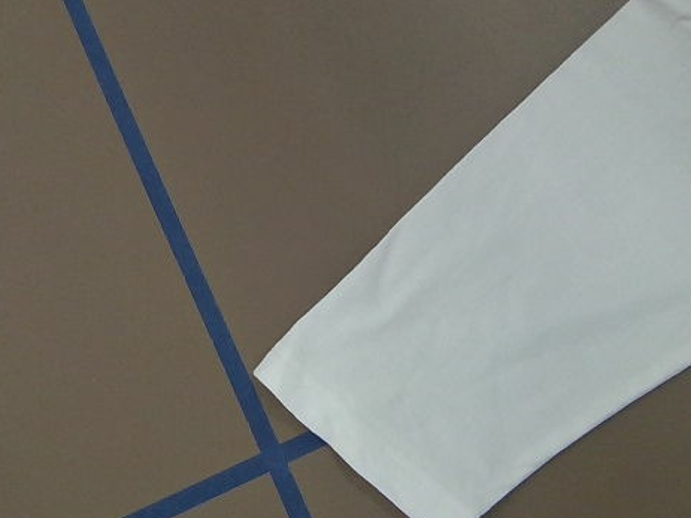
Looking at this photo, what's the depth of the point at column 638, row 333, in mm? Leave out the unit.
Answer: 357
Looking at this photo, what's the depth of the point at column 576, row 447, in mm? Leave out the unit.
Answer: 347
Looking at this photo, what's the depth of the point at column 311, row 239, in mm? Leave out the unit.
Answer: 362
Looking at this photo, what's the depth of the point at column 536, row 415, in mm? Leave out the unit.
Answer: 346
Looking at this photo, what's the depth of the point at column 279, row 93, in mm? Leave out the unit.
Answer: 376
